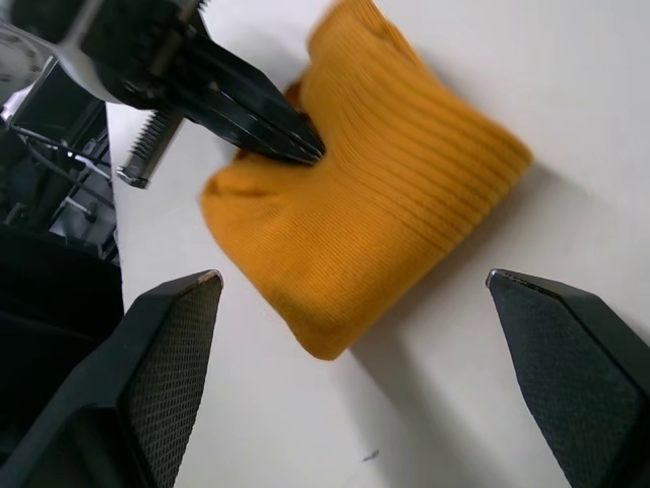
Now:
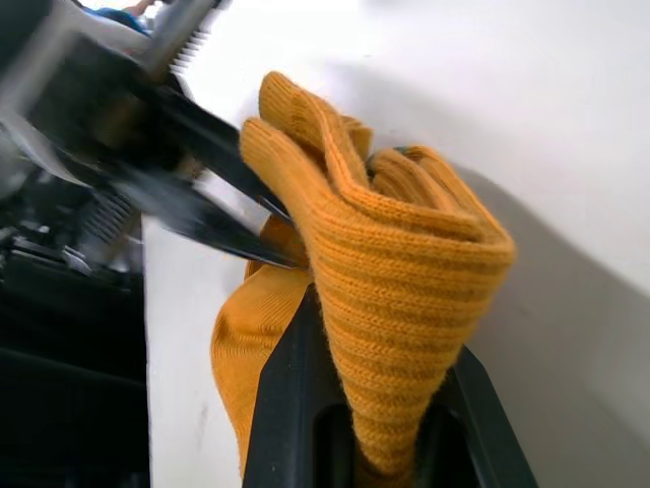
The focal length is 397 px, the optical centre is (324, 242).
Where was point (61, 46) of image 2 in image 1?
out of view
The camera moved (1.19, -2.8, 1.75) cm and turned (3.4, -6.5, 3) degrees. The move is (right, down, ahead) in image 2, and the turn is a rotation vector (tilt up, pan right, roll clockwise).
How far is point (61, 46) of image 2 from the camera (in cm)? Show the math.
Match in image 1: out of view, so can't triangulate
Depth: about 11.7 cm
